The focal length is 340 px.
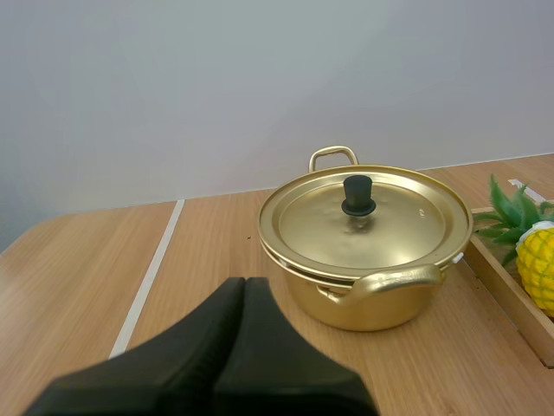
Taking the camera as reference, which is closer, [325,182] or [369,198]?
[369,198]

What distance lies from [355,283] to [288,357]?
0.480 ft

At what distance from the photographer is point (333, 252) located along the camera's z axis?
24.3cm

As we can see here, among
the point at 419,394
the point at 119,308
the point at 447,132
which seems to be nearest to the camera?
the point at 419,394

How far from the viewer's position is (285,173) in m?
0.48

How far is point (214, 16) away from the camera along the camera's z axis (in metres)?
0.37

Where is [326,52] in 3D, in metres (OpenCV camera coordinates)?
(0.052, -0.183, 0.397)

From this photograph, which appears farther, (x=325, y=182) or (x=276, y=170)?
(x=276, y=170)

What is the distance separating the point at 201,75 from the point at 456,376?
39.3 cm

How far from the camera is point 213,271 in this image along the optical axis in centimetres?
35.0

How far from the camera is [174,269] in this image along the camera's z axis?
360 millimetres

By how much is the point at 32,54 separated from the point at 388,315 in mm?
469

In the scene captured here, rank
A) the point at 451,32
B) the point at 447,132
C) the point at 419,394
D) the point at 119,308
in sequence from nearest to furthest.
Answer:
the point at 419,394, the point at 119,308, the point at 451,32, the point at 447,132

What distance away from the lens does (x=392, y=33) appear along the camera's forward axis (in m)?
0.39

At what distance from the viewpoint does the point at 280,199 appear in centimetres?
31.7

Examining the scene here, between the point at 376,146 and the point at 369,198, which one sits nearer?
the point at 369,198

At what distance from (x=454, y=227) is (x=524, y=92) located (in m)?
0.31

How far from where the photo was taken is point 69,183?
18.86 inches

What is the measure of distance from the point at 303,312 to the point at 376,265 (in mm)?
93

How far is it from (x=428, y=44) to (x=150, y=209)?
0.42 meters

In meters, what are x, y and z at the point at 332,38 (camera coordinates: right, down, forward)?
(0.058, -0.196, 0.389)

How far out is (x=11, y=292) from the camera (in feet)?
1.18

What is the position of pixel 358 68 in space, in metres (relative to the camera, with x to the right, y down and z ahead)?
(0.092, -0.170, 0.409)
